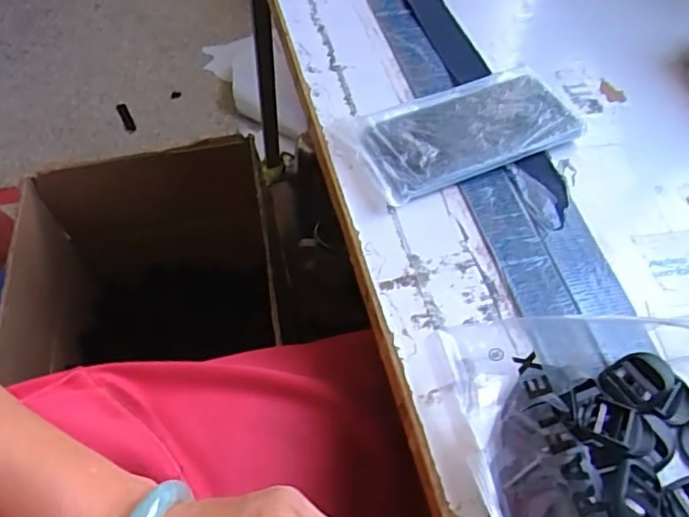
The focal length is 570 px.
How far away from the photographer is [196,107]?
155.8 cm

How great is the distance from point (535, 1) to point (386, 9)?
1.389 feet

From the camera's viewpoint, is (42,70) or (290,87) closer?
(290,87)

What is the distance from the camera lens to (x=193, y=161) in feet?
2.983

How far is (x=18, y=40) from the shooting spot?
1.631m

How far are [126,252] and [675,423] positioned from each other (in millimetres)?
925

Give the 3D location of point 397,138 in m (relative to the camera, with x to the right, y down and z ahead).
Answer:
(0.041, -0.093, 0.441)

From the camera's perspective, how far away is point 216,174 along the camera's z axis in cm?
93.5

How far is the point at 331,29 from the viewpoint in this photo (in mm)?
545

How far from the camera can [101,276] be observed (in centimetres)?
107.5

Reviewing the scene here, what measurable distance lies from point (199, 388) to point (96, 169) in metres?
0.636

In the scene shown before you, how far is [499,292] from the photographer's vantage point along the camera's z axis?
1.262 feet

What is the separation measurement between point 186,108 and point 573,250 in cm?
137.2

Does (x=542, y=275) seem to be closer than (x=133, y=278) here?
Yes

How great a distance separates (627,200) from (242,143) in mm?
606

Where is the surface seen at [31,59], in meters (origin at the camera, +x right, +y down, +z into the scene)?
(-0.884, -0.562, 1.617)

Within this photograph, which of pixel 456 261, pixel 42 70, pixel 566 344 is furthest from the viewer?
pixel 42 70

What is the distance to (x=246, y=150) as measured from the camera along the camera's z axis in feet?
2.952

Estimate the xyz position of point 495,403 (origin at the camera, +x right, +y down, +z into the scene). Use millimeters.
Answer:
(87, 83, 329)

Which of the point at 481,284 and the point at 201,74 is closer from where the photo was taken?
the point at 481,284

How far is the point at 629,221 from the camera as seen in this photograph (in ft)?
1.381

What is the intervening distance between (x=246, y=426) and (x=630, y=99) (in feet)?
1.375

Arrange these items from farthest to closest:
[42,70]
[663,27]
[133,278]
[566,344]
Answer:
[42,70], [133,278], [663,27], [566,344]
